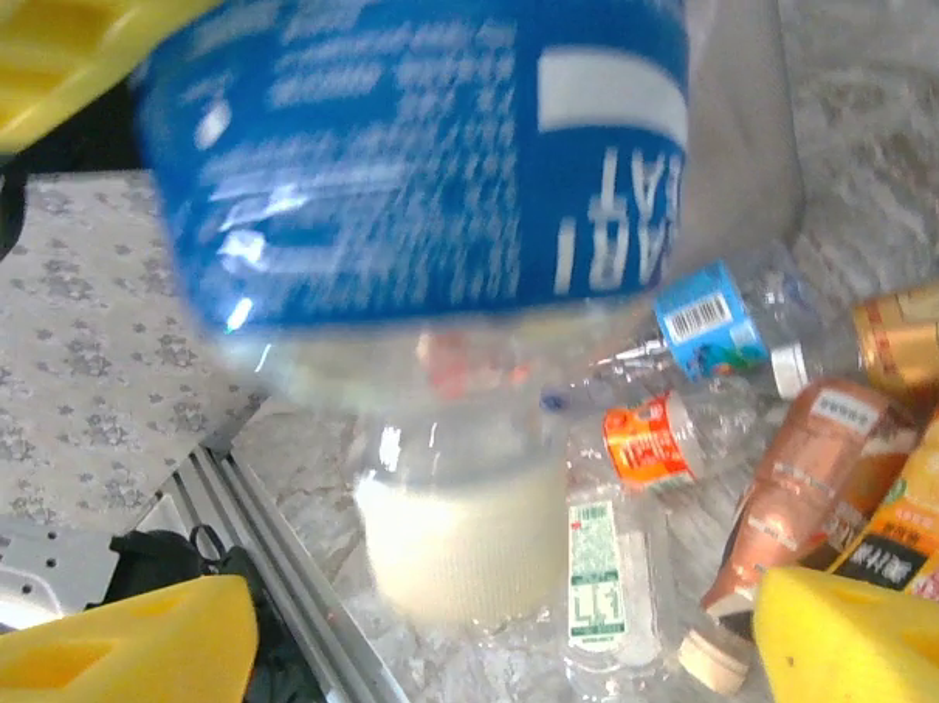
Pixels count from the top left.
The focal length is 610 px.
(1) Is the tall orange juice bottle seen at (924, 545) still farther away than 30 centimeters along the line the tool tip is pointing?
Solution: no
(2) Which way and how far, horizontally and vertically, to line the fingers up with the white cap seen at (704, 658)?
Solution: right: 10.2 centimeters and down: 18.4 centimeters
(3) Operator question: is the tall orange juice bottle seen at (924, 545) to the gripper's left in this view?
Solution: no
(4) From the fingertips, how far forward (along the gripper axis) is the white cap seen at (704, 658)?
Solution: 13.9 centimeters
